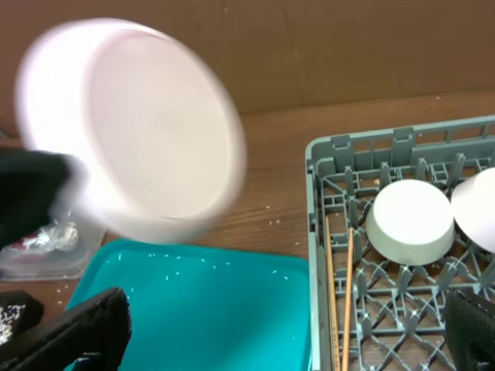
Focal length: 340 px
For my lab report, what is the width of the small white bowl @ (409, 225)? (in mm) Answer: 107 millimetres.
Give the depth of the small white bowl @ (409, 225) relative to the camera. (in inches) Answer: 16.6 inches.
